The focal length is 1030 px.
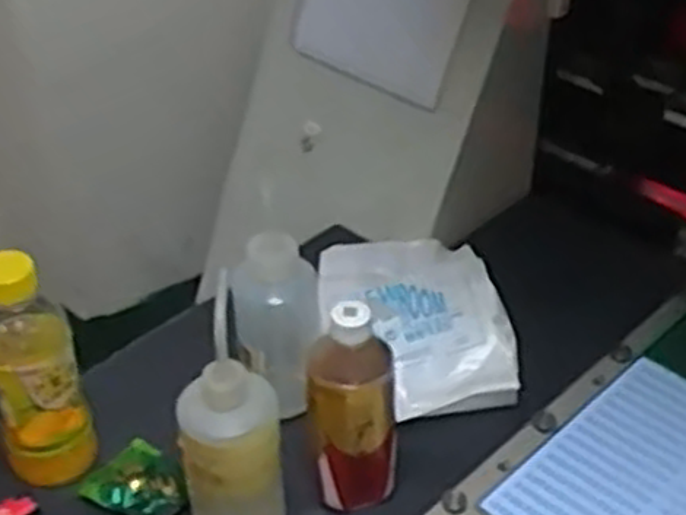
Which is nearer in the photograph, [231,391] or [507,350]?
[231,391]

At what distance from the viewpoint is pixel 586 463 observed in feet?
2.80

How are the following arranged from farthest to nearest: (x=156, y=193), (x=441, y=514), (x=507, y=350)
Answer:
(x=156, y=193) > (x=507, y=350) > (x=441, y=514)

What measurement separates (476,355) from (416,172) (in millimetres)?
297

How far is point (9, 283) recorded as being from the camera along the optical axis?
29.65 inches

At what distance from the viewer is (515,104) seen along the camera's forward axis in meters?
1.11

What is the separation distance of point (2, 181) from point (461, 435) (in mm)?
1169

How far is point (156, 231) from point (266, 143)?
67.7 cm

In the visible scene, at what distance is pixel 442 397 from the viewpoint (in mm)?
895

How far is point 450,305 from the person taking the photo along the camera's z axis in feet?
3.13

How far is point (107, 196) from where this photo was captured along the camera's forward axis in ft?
5.95

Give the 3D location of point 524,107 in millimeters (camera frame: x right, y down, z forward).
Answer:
(198, -164, 1123)

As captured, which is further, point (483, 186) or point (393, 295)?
point (483, 186)

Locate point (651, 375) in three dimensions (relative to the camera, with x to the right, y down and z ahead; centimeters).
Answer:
(28.2, 10.8, 93.6)

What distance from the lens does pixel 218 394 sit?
0.73 metres

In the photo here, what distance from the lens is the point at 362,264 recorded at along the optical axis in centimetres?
108.6

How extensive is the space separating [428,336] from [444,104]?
0.29 metres

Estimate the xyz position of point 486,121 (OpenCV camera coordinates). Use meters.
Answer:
(0.154, -0.145, 1.103)

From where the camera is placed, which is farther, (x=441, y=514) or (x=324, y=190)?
(x=324, y=190)

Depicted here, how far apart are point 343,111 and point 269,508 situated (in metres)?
0.54

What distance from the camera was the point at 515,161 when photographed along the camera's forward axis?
1187mm

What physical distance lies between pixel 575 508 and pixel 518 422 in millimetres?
111

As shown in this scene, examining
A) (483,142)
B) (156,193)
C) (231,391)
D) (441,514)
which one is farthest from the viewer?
(156,193)
